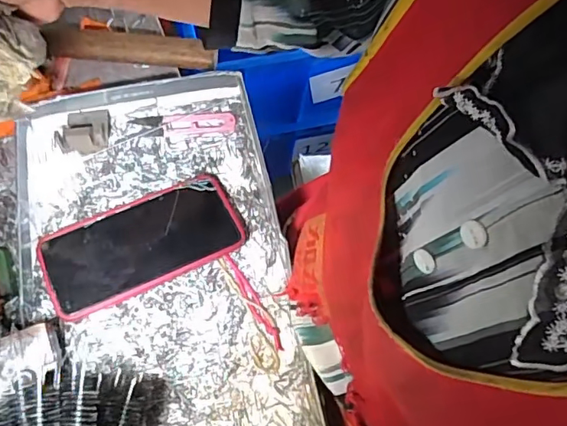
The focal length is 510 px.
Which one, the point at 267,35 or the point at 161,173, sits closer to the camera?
the point at 267,35

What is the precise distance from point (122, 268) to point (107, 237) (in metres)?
0.030

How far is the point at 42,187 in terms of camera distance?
444 mm

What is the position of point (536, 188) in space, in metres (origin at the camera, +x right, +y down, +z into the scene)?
(0.096, -0.009, 0.200)

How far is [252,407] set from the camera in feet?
1.311

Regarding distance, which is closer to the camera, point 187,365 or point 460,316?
point 460,316

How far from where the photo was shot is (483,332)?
238mm

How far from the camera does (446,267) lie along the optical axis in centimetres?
25.1

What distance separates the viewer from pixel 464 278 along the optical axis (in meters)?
0.244

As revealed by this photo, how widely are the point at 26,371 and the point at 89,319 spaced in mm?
68

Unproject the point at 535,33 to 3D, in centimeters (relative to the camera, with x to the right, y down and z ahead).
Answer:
(9.7, -7.0, 20.0)

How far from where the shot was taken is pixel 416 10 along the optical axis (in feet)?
0.872

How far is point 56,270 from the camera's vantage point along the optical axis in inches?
15.45

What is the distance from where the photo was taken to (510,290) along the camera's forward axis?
8.67 inches

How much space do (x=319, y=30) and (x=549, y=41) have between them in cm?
21.1

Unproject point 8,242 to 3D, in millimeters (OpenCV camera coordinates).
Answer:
(-242, 26, 430)

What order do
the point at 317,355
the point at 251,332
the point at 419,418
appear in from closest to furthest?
the point at 419,418, the point at 317,355, the point at 251,332

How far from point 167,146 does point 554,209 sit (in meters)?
0.353

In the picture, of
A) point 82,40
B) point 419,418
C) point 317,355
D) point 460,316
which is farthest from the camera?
point 82,40

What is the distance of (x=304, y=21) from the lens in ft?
1.221

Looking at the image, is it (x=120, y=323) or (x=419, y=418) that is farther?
(x=120, y=323)

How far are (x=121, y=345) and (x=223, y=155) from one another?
0.630ft

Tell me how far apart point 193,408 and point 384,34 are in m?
0.300
